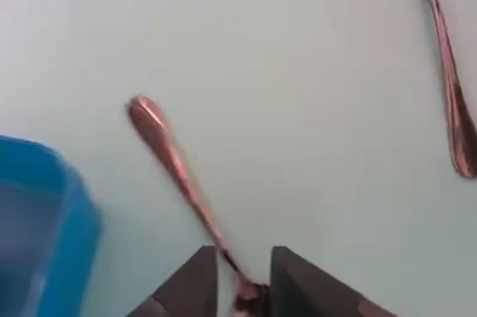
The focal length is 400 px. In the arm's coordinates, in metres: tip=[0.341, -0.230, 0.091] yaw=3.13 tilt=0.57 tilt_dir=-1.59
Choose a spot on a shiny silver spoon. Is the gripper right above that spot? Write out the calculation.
Shiny silver spoon: at (182, 178)
Spot straight below the gripper: (228, 272)
Gap right in the image: about -0.025 m
Gap up in the image: about 0.051 m
Image right, in the arm's axes = (cos(yaw), sin(yaw)) = (cos(3.13), sin(3.13)) = (-1.000, 0.012)
Image up, in the arm's axes = (-sin(yaw), cos(yaw)) = (-0.012, -1.000)
Move = gap right * image right + gap up * image up = -0.025 * (-1.000, 0.012) + 0.051 * (-0.012, -1.000) = (0.024, -0.051) m
Target = tip + move = (0.341, -0.230) + (0.024, -0.051) = (0.365, -0.281) m
Distance to move = sqrt(0.024^2 + (-0.051)^2) = 0.056 m
Lined up (within 0.02 m)? 0.056 >= 0.02, so no
